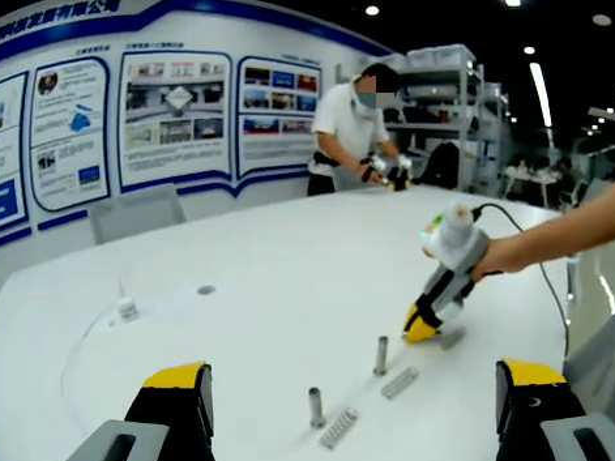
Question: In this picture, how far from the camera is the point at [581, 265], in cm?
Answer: 63.6 centimetres or so.

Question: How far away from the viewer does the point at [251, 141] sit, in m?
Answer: Approximately 2.375 metres.

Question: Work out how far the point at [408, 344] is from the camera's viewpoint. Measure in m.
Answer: Looks like 0.354 metres.

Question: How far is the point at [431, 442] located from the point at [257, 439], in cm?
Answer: About 17.8 centimetres, straight-line.

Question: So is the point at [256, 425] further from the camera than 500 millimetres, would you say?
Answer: nope

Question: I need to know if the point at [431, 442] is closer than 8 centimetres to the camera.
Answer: nope

